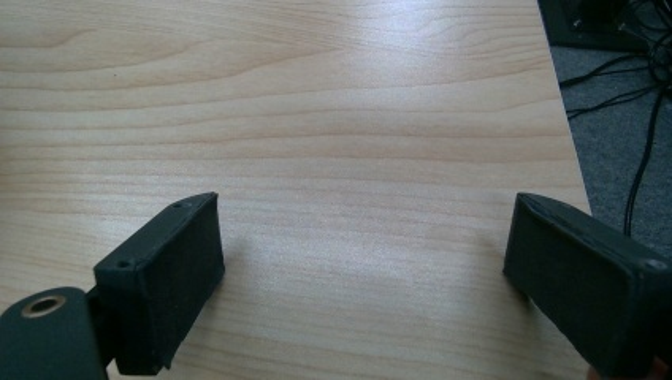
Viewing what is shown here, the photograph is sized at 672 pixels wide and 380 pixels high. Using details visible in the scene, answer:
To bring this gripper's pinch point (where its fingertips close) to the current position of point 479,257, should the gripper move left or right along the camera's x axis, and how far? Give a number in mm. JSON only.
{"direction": "right", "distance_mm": 35}

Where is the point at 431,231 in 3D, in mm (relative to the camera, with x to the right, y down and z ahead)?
(30, 13, 108)

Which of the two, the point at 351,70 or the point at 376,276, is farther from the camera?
the point at 351,70

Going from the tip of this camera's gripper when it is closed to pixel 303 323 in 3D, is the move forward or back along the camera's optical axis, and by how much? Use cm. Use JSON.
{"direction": "back", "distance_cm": 1.7}

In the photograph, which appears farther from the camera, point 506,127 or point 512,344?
point 506,127

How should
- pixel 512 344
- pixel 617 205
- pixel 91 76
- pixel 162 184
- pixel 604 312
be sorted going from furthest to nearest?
1. pixel 617 205
2. pixel 91 76
3. pixel 162 184
4. pixel 512 344
5. pixel 604 312

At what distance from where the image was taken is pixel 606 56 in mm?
1243

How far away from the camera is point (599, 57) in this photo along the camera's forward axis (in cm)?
124.0

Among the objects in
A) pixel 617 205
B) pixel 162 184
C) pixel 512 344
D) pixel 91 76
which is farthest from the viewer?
pixel 617 205

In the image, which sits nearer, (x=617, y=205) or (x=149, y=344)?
(x=149, y=344)

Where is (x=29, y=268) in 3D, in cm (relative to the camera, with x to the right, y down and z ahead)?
(-9.1, 2.4, 10.2)

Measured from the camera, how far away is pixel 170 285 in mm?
66

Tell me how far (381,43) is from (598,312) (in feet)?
0.409

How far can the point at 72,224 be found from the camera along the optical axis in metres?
0.108

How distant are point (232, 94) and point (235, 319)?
0.084 meters

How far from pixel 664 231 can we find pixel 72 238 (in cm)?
128.0

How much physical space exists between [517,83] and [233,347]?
5.49 inches

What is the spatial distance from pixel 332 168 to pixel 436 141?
0.039 m

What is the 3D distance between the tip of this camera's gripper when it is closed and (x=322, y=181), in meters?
0.017

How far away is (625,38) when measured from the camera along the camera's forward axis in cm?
127.3

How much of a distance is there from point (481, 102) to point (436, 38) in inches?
1.50

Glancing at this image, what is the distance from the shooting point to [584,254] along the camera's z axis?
0.212 ft

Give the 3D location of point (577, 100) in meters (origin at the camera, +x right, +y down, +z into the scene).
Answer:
(0.814, -0.300, 1.149)

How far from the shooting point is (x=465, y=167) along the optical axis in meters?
0.119

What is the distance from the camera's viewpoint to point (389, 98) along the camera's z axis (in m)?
0.134

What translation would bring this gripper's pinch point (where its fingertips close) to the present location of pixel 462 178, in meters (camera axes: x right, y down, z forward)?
(0.034, -0.010, 0.005)

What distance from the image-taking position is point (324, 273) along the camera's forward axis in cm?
10.2
